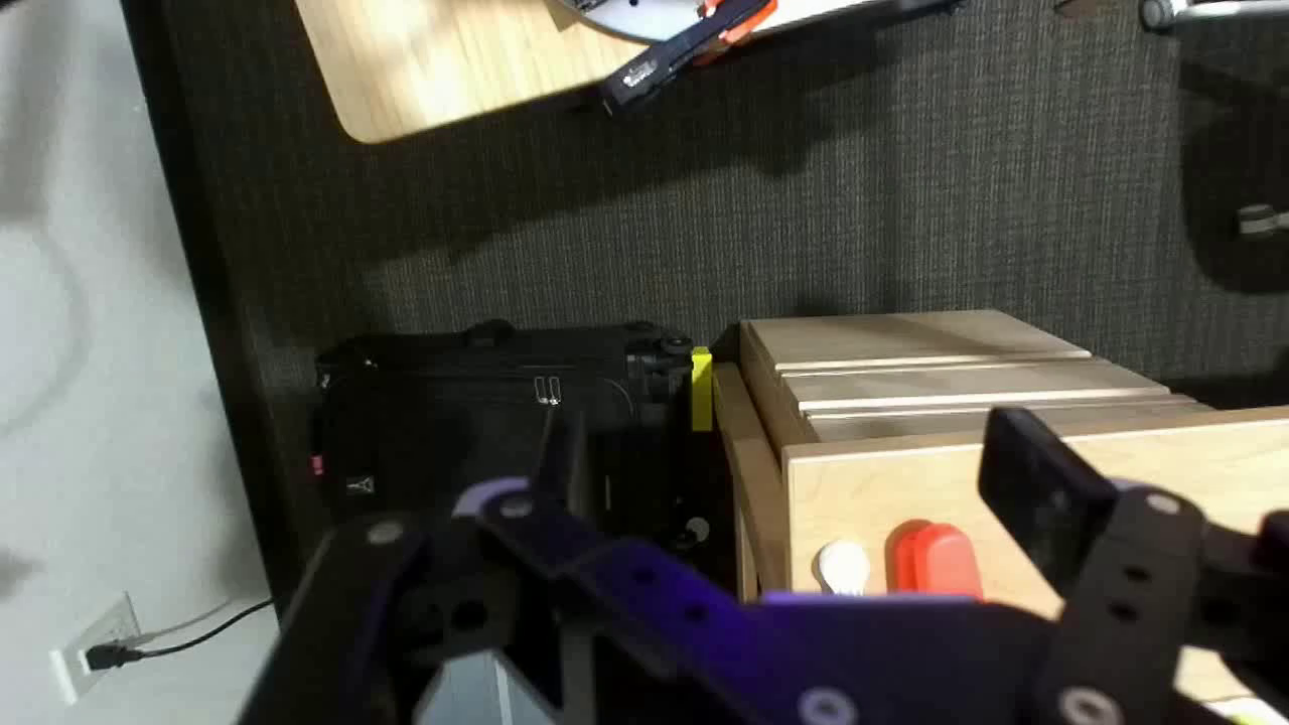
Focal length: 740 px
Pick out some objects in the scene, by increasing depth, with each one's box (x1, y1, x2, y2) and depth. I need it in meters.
1. light wooden table: [297, 0, 867, 143], 0.448 m
2. black handheld tool: [600, 0, 769, 115], 0.450 m
3. red plastic object: [891, 523, 983, 598], 0.457 m
4. wooden drawer cabinet: [715, 337, 1289, 700], 0.481 m
5. white wall outlet: [49, 593, 140, 705], 0.877 m
6. black suitcase: [312, 320, 693, 539], 1.077 m
7. yellow object: [691, 346, 713, 432], 1.174 m

